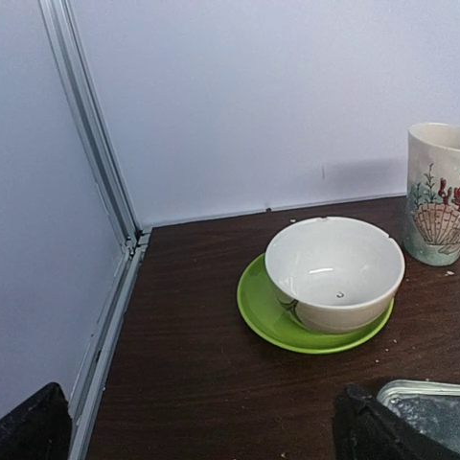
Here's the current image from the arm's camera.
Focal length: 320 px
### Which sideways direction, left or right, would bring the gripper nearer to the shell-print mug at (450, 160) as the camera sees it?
right

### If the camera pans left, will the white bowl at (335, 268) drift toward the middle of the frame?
no

